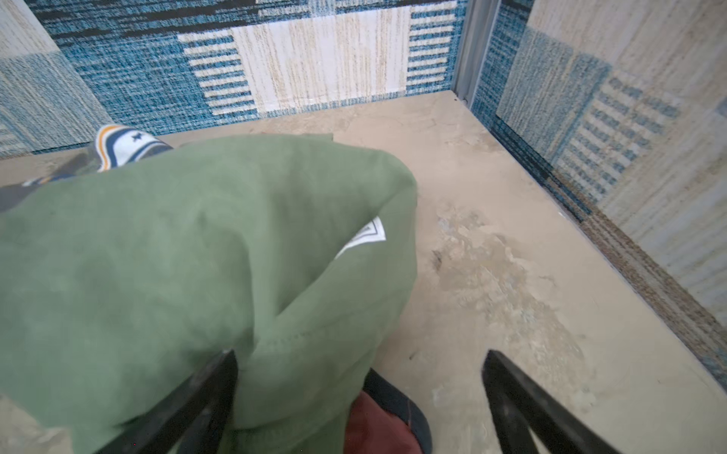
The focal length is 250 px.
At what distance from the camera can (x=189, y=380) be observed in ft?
0.251

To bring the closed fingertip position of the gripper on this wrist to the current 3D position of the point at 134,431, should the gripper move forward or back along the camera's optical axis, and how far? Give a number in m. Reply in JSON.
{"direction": "back", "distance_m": 0.034}

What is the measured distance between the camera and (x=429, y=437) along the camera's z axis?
149 millimetres

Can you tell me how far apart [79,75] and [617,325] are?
0.647 m

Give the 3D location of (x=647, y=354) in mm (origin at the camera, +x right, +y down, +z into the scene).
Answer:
(201, 86, 178)

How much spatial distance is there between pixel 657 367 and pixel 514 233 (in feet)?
0.402

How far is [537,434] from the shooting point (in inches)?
2.65

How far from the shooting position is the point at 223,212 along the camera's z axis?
0.392 feet

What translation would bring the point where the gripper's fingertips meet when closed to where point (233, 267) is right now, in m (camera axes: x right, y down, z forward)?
(-0.054, -0.033, 0.017)

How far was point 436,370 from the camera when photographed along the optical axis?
7.00 inches

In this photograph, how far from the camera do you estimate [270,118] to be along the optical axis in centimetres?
39.7

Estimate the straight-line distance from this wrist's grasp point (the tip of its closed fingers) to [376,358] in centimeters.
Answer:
9.9

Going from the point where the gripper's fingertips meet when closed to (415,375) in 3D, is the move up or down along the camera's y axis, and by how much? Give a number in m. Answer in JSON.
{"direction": "down", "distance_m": 0.048}

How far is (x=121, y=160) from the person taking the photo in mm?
154

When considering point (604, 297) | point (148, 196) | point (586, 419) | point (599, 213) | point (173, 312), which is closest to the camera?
point (173, 312)

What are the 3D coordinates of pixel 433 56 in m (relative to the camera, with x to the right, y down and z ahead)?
(0.122, -0.258, 0.421)

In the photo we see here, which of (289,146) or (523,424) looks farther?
(289,146)

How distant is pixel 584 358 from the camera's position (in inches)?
7.04

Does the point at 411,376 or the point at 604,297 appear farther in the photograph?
the point at 604,297

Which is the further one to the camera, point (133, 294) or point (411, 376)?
point (411, 376)

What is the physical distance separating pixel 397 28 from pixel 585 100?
0.263m

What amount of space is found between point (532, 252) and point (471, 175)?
0.105 m

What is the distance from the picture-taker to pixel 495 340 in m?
0.189

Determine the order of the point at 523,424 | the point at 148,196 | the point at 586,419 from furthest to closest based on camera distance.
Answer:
the point at 586,419 → the point at 148,196 → the point at 523,424

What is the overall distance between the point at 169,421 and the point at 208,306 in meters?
0.047

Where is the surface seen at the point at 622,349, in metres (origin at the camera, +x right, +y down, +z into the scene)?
(0.187, 0.084, 0.181)

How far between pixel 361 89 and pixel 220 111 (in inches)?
9.16
